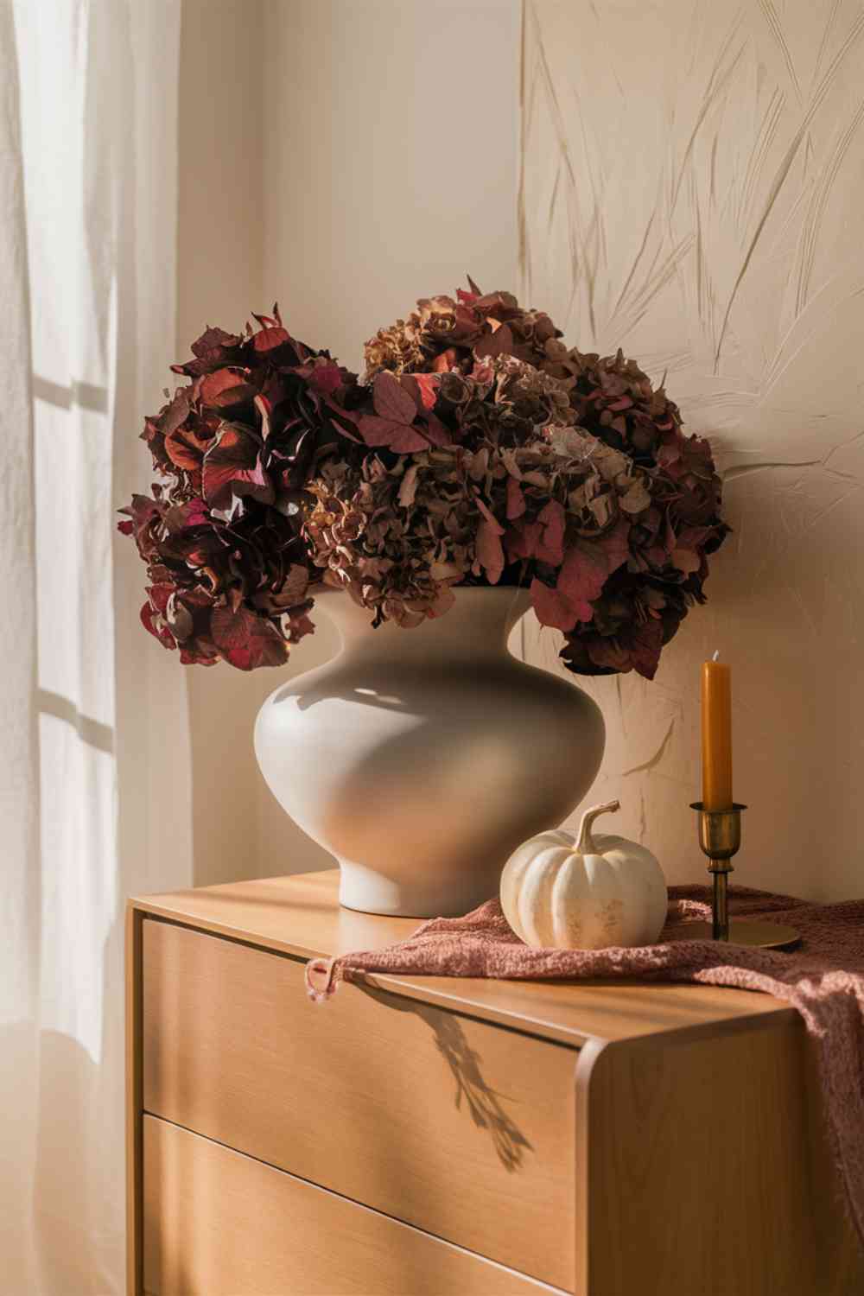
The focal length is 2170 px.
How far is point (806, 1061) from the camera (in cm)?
158.2
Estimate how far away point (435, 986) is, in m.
1.617
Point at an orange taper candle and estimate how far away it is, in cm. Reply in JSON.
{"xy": [716, 735], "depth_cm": 173.3}
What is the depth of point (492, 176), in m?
2.308
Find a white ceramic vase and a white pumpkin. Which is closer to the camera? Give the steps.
White ceramic vase: at (427, 753), depth ≈ 180.2 cm
White pumpkin: at (583, 889), depth ≈ 163.6 cm
Comparison: 163.6 < 180.2
Closer to the camera: white pumpkin
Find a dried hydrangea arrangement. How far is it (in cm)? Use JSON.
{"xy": [420, 487], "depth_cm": 173.3}
